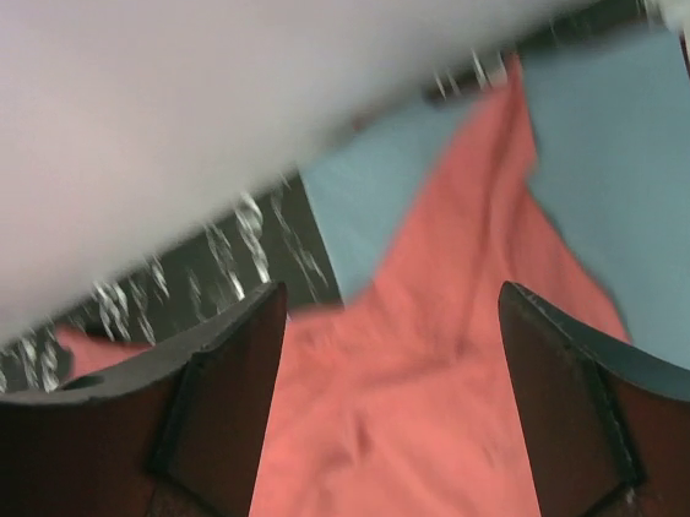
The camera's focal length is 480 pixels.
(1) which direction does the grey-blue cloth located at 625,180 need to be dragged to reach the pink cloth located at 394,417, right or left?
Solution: Left
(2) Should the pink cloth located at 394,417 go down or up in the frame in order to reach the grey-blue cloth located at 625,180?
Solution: Up
